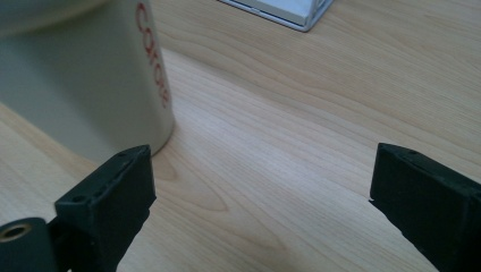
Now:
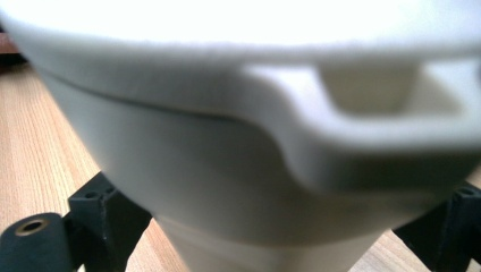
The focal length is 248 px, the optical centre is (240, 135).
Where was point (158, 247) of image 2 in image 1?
[43, 146]
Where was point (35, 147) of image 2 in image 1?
out of view
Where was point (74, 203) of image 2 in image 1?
on the gripper
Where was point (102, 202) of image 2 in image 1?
on the gripper
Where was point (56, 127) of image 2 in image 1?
out of view
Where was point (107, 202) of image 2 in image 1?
on the gripper
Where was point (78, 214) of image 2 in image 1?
on the gripper
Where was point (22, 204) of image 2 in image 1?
out of view
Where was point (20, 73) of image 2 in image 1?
out of view
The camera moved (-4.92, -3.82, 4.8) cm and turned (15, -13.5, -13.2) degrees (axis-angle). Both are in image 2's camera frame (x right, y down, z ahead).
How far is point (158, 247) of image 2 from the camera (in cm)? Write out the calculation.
Match in image 1: (43, 146)
Lens distortion: small
With the camera's turn undone = (43, 146) rotated by (-15, 13.5, 13.2) degrees = (117, 172)
Shift in y = 172 − 247 = -75 px
Pixels from centre = 172 − 135 = 37 px
Depth = (focal length × move down − pixels from centre × move ahead) / shift = (248 × (-3.82) − 37 × 4.8) / (-75) = (-947.36 − 177.6) / (-75) = -1124.96 / (-75) = 15.0 cm
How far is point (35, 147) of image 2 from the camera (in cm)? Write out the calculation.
Match in image 1: out of view, so can't triangulate
Estimated depth ≈ 21.1 cm
